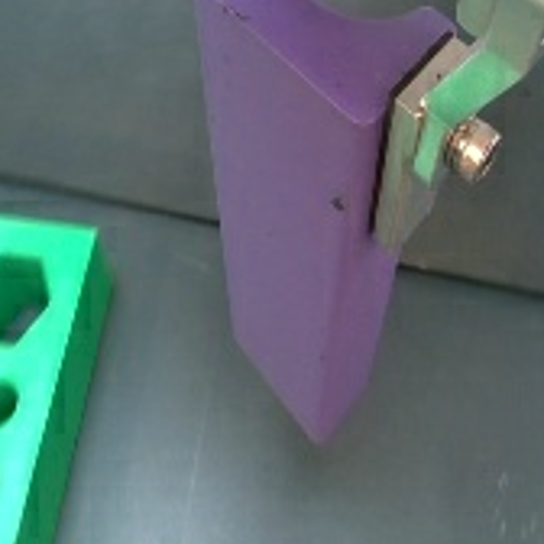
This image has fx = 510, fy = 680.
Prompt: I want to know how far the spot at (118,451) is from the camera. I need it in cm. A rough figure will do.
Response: 33 cm

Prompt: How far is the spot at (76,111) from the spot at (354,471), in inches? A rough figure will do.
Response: 11 in

